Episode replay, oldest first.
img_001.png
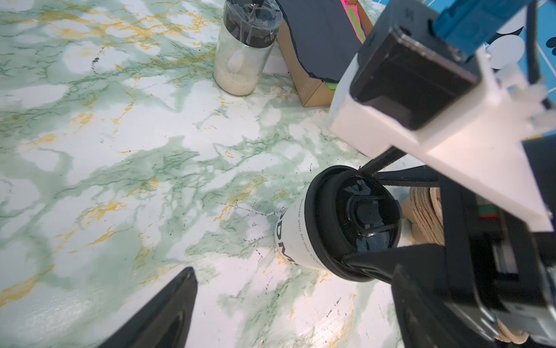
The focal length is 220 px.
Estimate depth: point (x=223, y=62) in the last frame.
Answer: roughly 0.266 meters
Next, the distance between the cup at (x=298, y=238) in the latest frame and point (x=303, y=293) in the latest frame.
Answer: roughly 0.105 meters
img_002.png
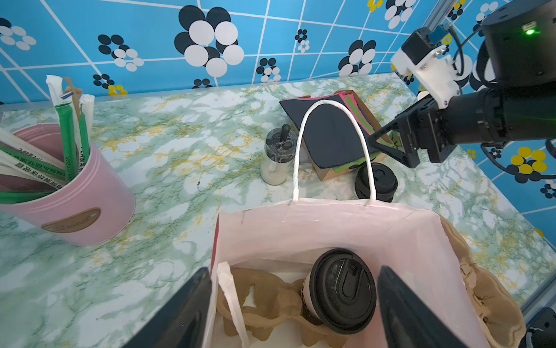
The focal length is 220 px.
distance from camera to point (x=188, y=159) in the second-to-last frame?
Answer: roughly 0.261 meters
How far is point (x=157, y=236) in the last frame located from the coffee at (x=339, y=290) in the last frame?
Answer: roughly 0.313 meters
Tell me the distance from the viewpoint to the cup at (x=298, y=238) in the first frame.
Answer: roughly 0.192 meters
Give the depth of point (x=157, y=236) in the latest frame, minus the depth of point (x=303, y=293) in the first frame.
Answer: 0.143 meters
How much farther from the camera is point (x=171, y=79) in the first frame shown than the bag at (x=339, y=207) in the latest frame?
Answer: 0.077 meters
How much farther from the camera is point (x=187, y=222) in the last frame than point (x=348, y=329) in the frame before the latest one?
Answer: 0.156 meters
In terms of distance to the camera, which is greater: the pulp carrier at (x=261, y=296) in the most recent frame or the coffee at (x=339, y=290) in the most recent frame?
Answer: the pulp carrier
